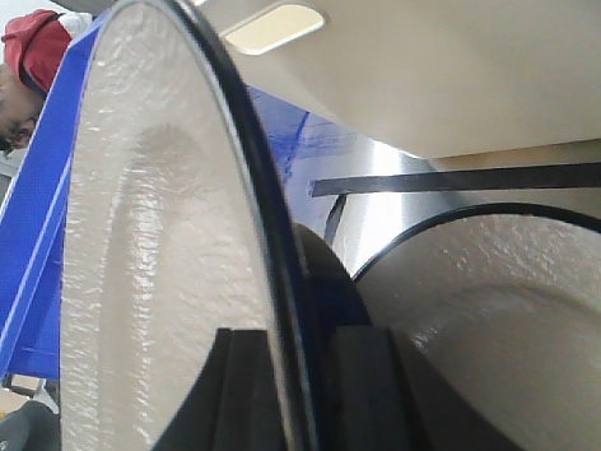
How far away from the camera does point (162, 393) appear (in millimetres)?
215

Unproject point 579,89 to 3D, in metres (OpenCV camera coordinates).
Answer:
(0.141, -0.069, 0.314)

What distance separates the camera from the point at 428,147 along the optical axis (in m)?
0.43

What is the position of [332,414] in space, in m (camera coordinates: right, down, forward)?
(0.004, 0.026, 0.087)

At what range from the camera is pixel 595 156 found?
1.188 ft

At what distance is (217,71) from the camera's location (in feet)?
0.37

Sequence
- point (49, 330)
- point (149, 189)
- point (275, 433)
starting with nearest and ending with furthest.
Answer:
point (275, 433), point (149, 189), point (49, 330)

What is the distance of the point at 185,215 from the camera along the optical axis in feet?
0.66

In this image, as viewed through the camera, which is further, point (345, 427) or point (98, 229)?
point (98, 229)

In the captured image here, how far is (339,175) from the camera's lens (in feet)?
1.93

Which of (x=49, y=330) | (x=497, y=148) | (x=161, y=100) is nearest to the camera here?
(x=161, y=100)

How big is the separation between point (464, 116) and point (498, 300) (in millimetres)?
123

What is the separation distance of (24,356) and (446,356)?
0.52 meters

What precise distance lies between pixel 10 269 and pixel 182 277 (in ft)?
2.55

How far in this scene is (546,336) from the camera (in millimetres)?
274

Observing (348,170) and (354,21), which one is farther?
(348,170)

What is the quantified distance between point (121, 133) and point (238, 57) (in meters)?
0.15

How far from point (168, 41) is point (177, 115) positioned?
0.081 ft

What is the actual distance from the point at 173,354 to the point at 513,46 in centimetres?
20.2

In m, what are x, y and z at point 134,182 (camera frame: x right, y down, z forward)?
(-0.056, -0.014, 0.212)

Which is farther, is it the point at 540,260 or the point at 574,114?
the point at 574,114

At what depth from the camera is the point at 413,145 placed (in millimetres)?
442

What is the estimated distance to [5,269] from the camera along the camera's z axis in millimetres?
891
